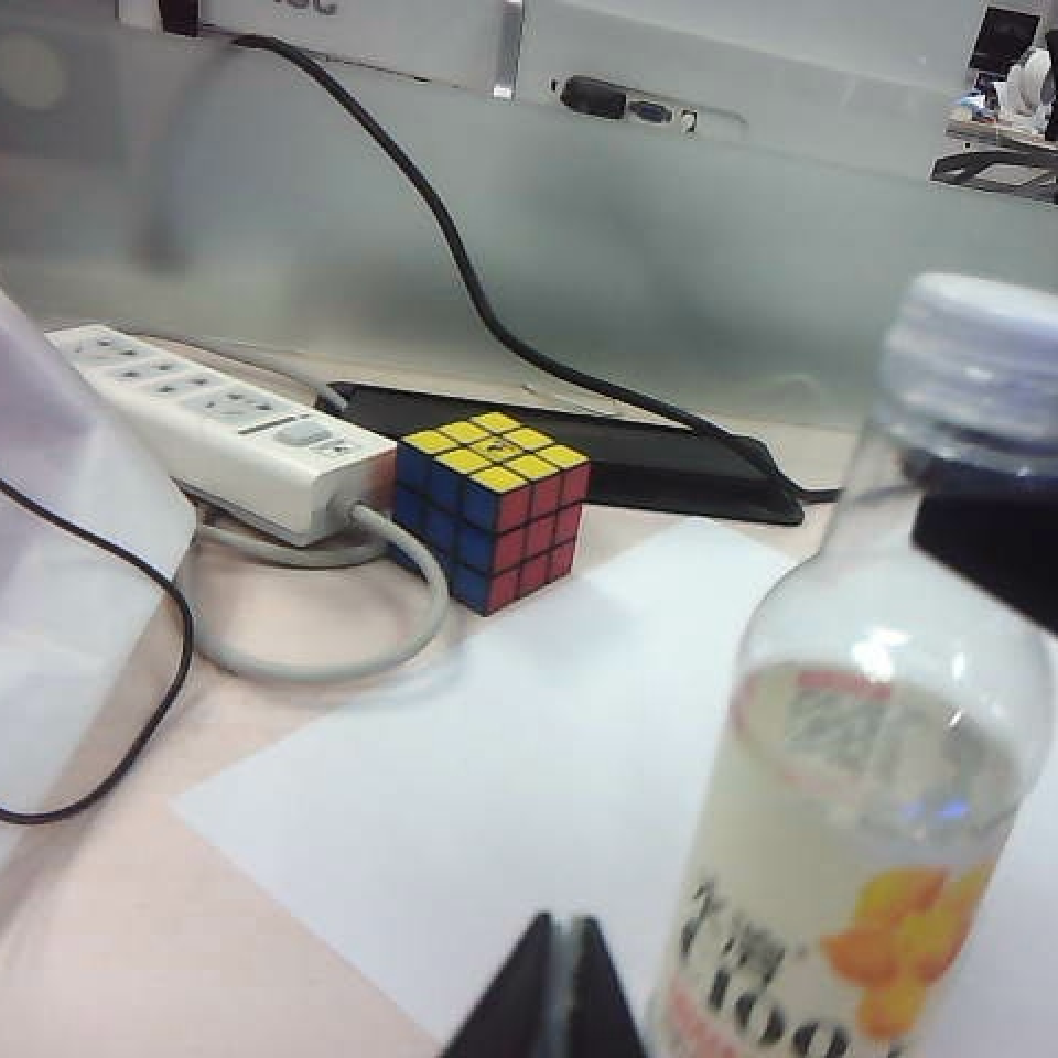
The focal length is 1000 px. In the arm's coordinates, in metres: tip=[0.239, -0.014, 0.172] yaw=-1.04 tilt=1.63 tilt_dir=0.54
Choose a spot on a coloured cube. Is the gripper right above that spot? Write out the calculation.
Coloured cube: at (492, 508)
Where the gripper would land: below the image
Offset right in the image: about -0.046 m
Offset up in the image: about 0.280 m
Image right, in the arm's axes = (cos(yaw), sin(yaw)) = (cos(-1.04), sin(-1.04)) = (0.506, -0.862)
Image up, in the arm's axes = (-sin(yaw), cos(yaw)) = (0.862, 0.506)
Move = offset right * image right + offset up * image up = -0.046 * (0.506, -0.862) + 0.280 * (0.862, 0.506) = (0.218, 0.181) m
New position = tip + move = (0.239, -0.014) + (0.218, 0.181) = (0.457, 0.167) m
Distance to move = sqrt(0.218^2 + 0.181^2) = 0.283 m
Lined up (within 0.02 m)? 0.283 >= 0.02, so no
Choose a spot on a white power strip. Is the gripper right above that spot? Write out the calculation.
White power strip: at (221, 430)
Where the gripper would land: below the image
Offset right in the image: about -0.163 m
Offset up in the image: about 0.317 m
Image right, in the arm's axes = (cos(yaw), sin(yaw)) = (cos(-1.04), sin(-1.04)) = (0.506, -0.862)
Image up, in the arm's axes = (-sin(yaw), cos(yaw)) = (0.862, 0.506)
Move = offset right * image right + offset up * image up = -0.163 * (0.506, -0.862) + 0.317 * (0.862, 0.506) = (0.191, 0.301) m
New position = tip + move = (0.239, -0.014) + (0.191, 0.301) = (0.430, 0.287) m
Distance to move = sqrt(0.191^2 + 0.301^2) = 0.356 m
Lined up (within 0.02 m)? 0.356 >= 0.02, so no
